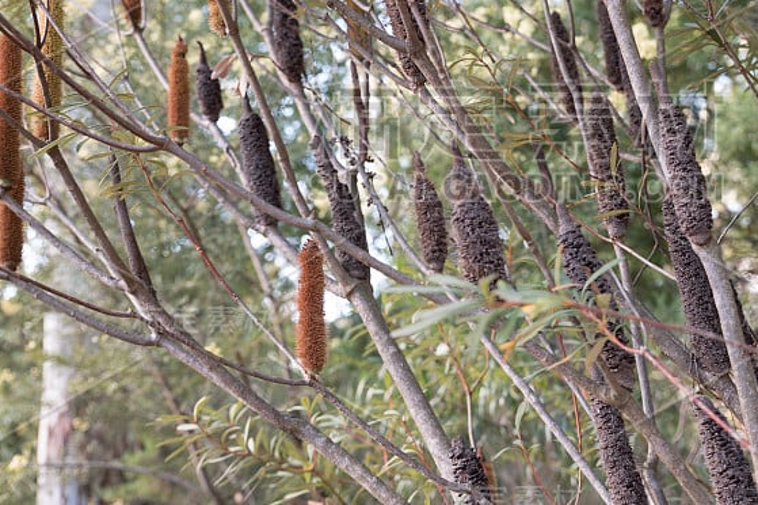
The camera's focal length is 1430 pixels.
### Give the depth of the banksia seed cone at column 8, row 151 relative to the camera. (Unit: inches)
About 43.4 in.

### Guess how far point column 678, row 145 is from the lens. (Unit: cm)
About 99.5 cm.

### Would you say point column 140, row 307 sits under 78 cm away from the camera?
No.

